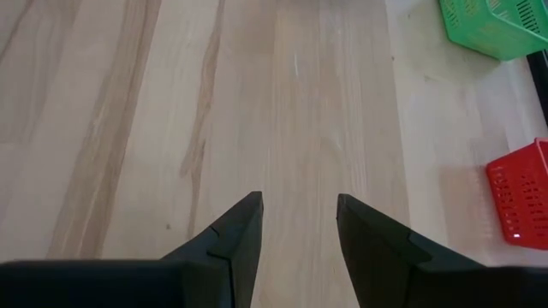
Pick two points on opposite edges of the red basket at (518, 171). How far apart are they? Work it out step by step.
Actual size: about 9.6 cm
Edges: (517, 151), (517, 245)
Size in the image = 245 - 151 = 94 px
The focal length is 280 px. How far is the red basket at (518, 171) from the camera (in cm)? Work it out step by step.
Distance = focal length * actual size / size in the image = 280 * 9.6 / 94 = 28.6 cm
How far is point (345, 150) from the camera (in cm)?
24.1
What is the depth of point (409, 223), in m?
0.25
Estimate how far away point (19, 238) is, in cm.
13.9
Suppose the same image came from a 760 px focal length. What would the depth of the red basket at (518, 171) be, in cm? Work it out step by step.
Distance = focal length * actual size / size in the image = 760 * 9.6 / 94 = 77.6 cm
